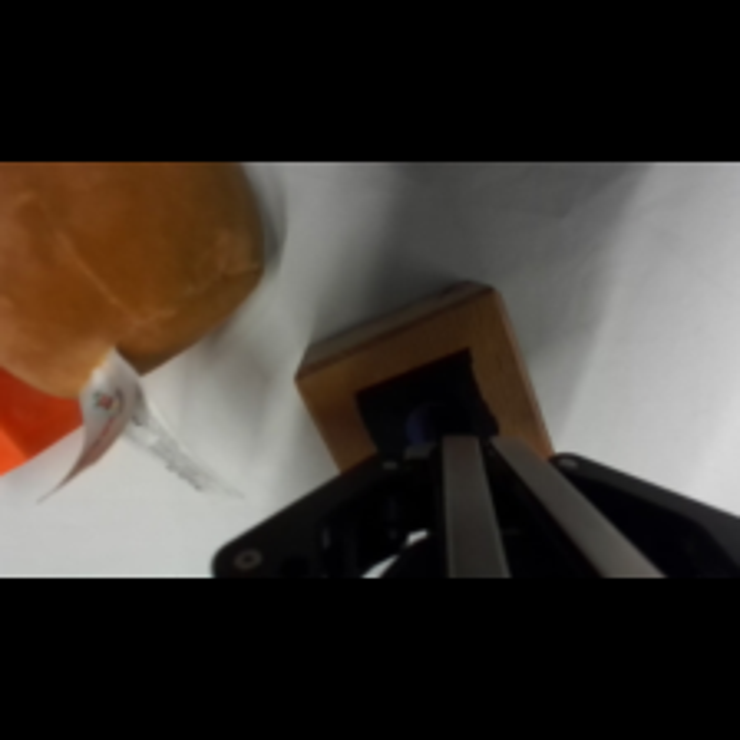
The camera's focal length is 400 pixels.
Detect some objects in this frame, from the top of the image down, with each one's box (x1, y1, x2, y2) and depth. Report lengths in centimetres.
brown plush toy: [0, 162, 264, 396], 11.1 cm
wooden block: [297, 284, 552, 469], 15.9 cm
orange object: [0, 370, 83, 476], 15.9 cm

